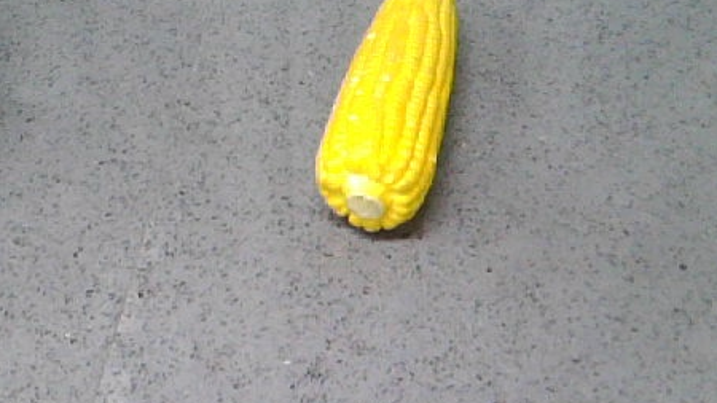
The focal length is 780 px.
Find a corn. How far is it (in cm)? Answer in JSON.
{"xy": [389, 115], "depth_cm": 33.8}
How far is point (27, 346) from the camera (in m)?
0.324
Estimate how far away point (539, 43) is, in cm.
43.9
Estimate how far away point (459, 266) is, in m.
0.346
